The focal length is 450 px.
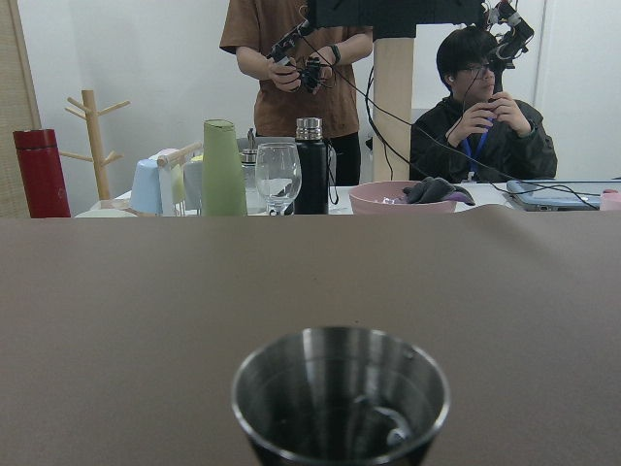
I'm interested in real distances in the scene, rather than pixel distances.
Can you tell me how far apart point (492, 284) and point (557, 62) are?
8.141 ft

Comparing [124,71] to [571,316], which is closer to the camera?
[571,316]

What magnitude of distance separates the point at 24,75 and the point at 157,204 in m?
1.223

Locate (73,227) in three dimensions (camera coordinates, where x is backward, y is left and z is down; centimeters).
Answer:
(-63.0, 33.2, -1.1)

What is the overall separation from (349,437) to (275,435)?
0.023 meters

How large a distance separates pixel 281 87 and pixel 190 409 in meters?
1.355

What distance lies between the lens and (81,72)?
2366mm

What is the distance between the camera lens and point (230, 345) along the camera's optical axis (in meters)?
0.333

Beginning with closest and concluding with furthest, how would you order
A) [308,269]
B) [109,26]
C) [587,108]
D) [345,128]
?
1. [308,269]
2. [345,128]
3. [109,26]
4. [587,108]

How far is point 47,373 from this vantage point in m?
0.304

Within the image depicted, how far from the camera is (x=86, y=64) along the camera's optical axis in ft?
7.722

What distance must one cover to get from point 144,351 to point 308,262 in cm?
20.3

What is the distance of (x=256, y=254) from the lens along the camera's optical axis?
51.0 centimetres

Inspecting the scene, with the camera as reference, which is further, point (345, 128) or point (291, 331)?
point (345, 128)

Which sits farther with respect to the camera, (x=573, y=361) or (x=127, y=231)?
(x=127, y=231)

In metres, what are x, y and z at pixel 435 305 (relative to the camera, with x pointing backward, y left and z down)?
(-0.385, -0.106, 0.059)

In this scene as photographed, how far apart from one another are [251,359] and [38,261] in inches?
19.42

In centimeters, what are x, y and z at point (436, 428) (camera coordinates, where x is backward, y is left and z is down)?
(-9.5, -2.6, 4.1)

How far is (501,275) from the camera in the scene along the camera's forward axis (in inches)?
17.34

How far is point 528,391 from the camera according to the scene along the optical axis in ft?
0.900

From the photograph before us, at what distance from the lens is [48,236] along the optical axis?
594mm

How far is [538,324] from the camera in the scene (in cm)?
34.9

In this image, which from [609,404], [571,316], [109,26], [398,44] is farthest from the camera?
[109,26]
